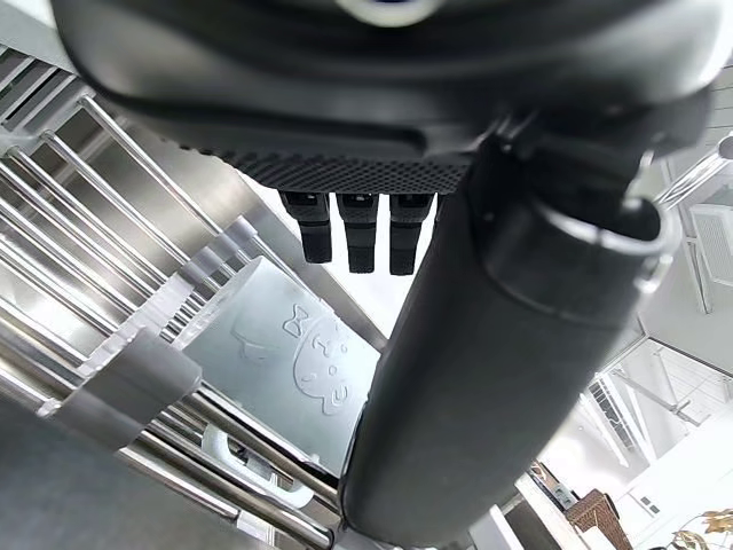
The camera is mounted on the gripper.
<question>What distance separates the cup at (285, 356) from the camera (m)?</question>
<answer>Approximately 0.16m.</answer>
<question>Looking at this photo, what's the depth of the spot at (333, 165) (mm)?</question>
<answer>Looks like 73mm.</answer>
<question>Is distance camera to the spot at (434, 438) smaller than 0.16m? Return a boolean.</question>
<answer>true</answer>
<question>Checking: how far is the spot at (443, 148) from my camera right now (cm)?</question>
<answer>Roughly 5cm.</answer>
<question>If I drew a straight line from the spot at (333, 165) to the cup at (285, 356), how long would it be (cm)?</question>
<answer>About 11cm apart.</answer>
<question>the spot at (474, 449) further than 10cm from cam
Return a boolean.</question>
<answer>false</answer>
